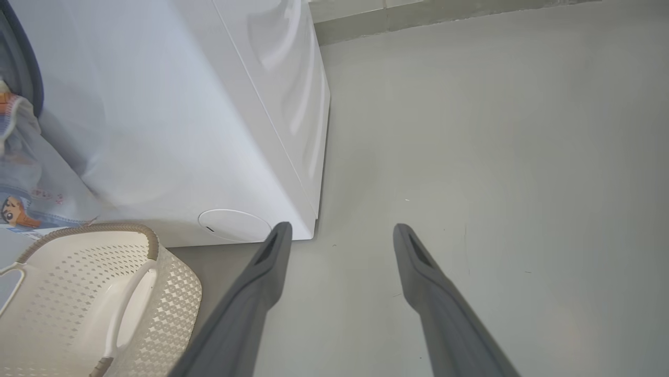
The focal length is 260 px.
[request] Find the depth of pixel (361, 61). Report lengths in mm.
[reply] ~717mm
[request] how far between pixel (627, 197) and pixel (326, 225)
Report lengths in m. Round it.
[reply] ~0.44m
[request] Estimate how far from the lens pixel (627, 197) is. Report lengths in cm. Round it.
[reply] ~35cm
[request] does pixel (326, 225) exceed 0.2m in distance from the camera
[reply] Yep
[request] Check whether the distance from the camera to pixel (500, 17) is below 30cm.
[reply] Nope
